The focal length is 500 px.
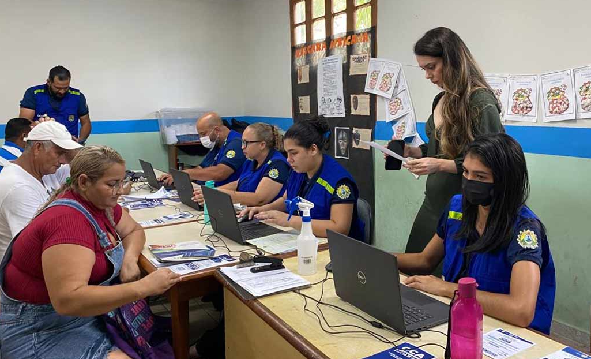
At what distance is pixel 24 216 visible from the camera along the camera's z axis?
2.08m

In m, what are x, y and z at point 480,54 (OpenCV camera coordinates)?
(1.16, -0.78, 3.12)

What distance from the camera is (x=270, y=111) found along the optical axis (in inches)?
223

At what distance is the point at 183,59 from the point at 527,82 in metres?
4.10

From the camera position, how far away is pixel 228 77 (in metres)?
6.13

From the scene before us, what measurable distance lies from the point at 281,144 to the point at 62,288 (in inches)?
78.3

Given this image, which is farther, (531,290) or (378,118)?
(378,118)

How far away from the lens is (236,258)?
200 centimetres

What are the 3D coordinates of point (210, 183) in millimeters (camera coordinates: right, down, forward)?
(-490, 21, 2880)

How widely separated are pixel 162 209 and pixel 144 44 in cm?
321

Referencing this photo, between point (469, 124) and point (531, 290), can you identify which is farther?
point (469, 124)

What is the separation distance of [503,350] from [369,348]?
316 millimetres

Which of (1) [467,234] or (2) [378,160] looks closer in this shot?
(1) [467,234]

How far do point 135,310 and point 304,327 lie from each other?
738 millimetres

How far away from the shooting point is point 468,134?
208cm

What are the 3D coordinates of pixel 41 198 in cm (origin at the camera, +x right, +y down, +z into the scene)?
(-112, 8, 219)

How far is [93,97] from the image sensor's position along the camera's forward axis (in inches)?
209

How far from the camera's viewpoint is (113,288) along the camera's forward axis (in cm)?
156

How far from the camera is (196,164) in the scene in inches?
235

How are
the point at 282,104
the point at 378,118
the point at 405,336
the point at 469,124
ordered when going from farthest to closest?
1. the point at 282,104
2. the point at 378,118
3. the point at 469,124
4. the point at 405,336

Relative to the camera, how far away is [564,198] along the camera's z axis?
271cm

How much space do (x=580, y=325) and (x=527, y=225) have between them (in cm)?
167

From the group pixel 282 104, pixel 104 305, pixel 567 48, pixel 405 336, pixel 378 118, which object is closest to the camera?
pixel 405 336
